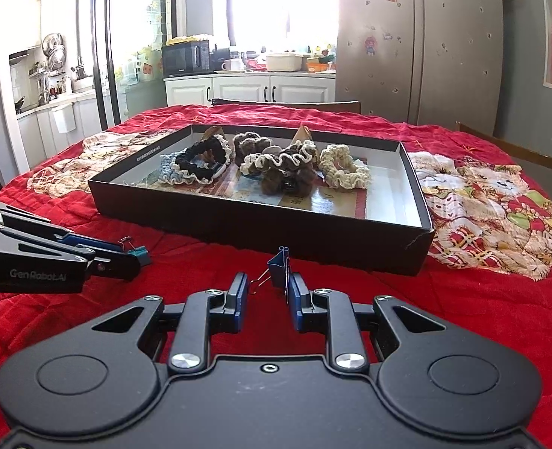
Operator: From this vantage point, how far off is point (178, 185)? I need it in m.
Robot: 0.304 m
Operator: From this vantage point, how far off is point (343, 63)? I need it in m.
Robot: 1.213 m
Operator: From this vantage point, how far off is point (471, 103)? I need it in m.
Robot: 1.078 m
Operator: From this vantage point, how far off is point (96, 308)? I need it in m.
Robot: 0.159 m
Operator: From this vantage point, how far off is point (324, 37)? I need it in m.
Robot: 1.726 m
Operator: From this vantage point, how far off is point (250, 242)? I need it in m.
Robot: 0.216 m
